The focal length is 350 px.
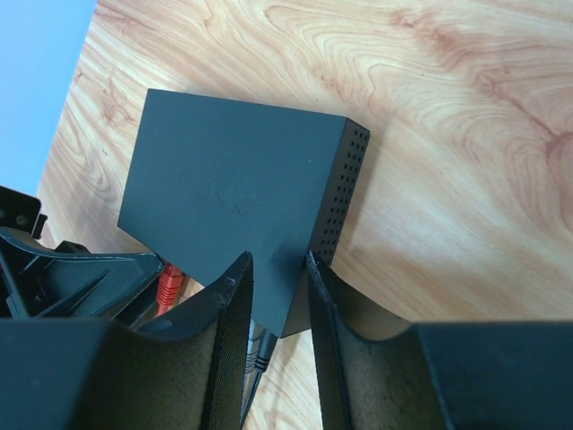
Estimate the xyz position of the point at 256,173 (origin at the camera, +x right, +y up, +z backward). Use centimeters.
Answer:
(-1.2, 1.9, -16.6)

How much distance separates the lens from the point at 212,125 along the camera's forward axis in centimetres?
18.8

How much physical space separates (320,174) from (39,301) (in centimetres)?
19.3

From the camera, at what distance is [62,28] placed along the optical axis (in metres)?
0.392

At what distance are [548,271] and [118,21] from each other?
14.85 inches

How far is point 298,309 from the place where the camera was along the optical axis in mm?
156

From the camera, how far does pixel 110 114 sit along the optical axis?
12.50 inches

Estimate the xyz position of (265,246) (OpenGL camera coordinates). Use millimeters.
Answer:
(-8, -15, -160)

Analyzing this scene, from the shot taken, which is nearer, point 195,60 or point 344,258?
point 344,258

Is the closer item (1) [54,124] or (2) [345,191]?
(2) [345,191]

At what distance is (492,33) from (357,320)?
12.4cm

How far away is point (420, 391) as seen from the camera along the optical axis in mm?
37

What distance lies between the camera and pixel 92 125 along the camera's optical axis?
0.338 m

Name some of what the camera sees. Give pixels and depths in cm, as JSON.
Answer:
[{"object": "wooden table", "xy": [448, 134], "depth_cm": 13.8}]

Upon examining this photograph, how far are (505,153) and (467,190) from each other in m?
0.018

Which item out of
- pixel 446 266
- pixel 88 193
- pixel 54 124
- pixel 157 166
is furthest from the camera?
pixel 54 124

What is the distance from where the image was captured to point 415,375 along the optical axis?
38mm

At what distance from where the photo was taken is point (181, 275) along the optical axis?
0.221m
